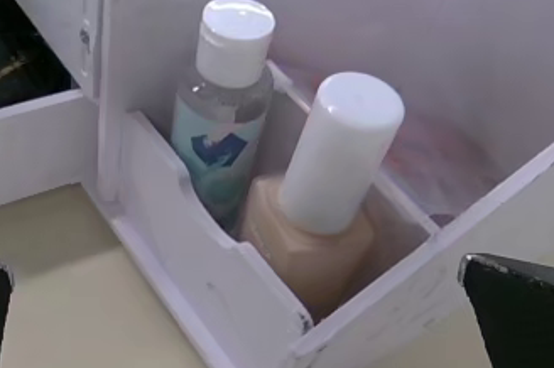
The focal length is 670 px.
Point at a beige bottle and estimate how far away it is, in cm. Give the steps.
Position in the image: (304, 223)
Edge pixels: (279, 276), (382, 82)
Apparent size = sqrt((382 - 279)^2 + (276 - 82)^2) = 220 px
Actual size: about 6.7 cm
Depth = focal length * actual size / apparent size = 670 * 6.7 / 220 = 20.4 cm
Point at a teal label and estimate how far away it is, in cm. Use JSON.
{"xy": [218, 149], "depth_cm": 23.0}
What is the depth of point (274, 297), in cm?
20.0
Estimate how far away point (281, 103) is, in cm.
22.5
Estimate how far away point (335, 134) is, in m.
0.181
